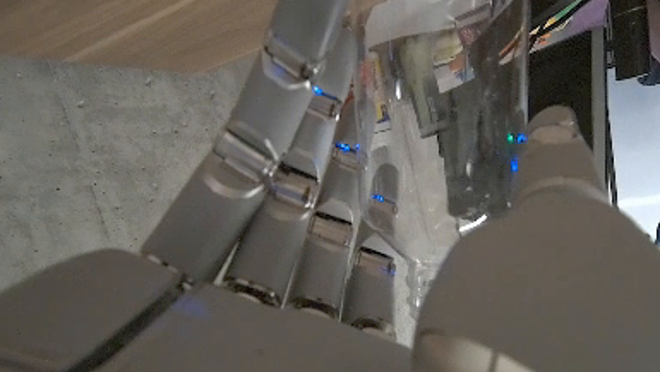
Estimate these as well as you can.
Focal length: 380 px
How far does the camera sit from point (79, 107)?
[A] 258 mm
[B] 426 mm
[B] 426 mm
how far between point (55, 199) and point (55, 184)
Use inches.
0.5 in
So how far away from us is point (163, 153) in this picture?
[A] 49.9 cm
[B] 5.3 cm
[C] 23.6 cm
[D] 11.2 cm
[A] 49.9 cm
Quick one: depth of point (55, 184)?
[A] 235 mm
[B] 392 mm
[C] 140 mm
[B] 392 mm
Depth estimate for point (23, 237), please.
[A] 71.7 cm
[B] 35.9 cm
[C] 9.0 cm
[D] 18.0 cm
[B] 35.9 cm
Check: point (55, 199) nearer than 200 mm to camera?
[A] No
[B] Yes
[A] No
